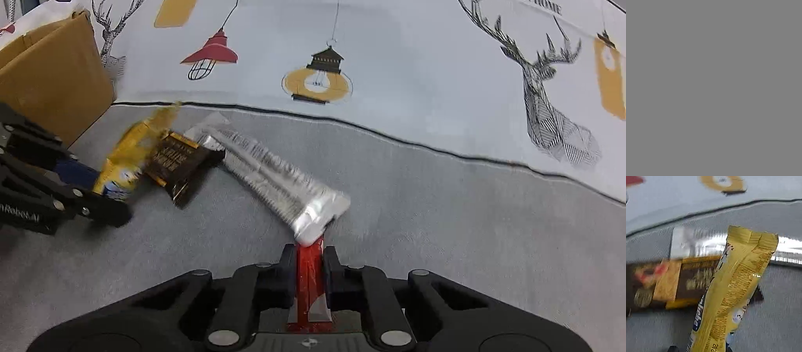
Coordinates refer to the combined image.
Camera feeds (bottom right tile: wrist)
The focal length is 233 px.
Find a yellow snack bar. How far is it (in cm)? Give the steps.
Location: (733, 300)
Edge pixels: (698, 304), (740, 320)
Size in pixels = sqrt((740 - 698)^2 + (320 - 304)^2) = 45 px
Physical size ≈ 2.6 cm
Distance from the camera = focal length * physical size / size in pixels = 233 * 2.6 / 45 = 13.5 cm
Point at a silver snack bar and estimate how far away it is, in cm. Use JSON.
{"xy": [795, 252], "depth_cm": 21.4}
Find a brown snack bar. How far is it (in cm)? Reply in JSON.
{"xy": [657, 288], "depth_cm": 17.1}
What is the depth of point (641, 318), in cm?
17.3
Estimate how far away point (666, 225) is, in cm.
22.0
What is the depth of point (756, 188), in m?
0.269
